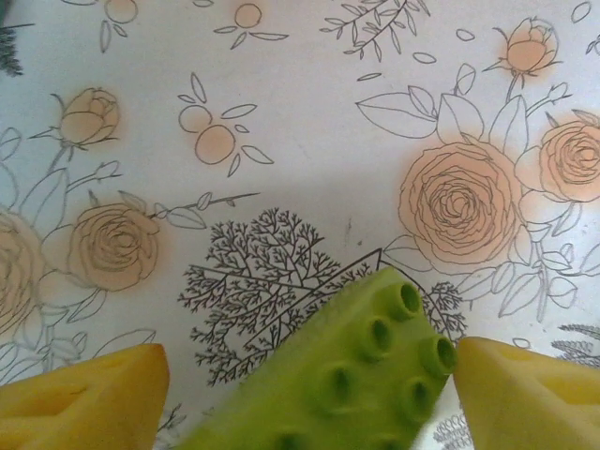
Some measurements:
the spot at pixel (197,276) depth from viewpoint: 11 centimetres.
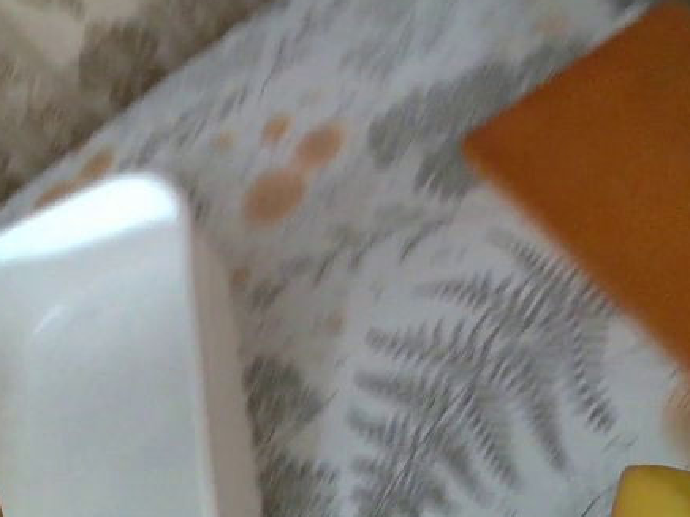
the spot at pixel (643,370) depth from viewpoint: 24 centimetres.
